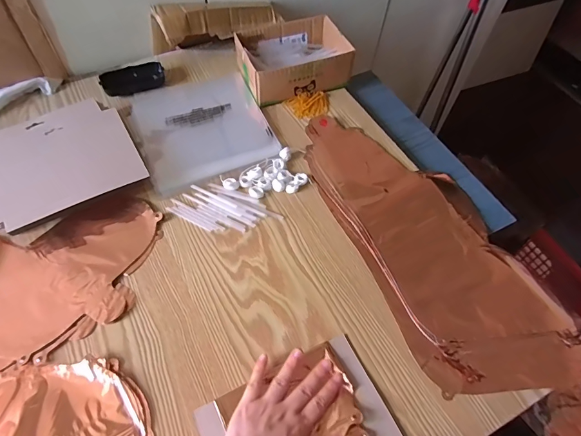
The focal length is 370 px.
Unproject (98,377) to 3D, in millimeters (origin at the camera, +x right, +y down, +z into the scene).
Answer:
(-219, 181, 417)

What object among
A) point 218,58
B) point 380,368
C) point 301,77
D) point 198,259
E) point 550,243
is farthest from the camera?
point 550,243

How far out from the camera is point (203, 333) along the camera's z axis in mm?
458

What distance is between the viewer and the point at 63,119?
0.594 metres

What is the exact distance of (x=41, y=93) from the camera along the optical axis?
67.4 centimetres

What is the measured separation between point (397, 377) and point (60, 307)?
1.382ft

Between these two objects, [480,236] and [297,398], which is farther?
[480,236]

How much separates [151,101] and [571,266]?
3.061 ft

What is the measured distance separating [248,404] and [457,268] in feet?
1.063

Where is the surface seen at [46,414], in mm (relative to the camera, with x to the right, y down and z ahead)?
(-267, 215, 398)

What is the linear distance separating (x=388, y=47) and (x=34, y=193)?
1180 millimetres

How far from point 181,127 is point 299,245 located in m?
0.291

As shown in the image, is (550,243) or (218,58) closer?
(218,58)

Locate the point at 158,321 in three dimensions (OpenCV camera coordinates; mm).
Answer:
(-166, 130, 464)

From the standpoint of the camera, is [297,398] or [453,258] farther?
[453,258]

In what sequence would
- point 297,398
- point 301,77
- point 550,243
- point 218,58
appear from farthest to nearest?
point 550,243 → point 218,58 → point 301,77 → point 297,398

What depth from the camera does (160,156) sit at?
0.598 m

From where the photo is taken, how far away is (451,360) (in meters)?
0.451

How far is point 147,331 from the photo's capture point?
1.497ft

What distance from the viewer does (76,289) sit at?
474 mm

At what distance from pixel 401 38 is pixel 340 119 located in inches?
31.16

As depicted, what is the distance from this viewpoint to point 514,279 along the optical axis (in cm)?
52.0

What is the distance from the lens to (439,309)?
1.577 ft
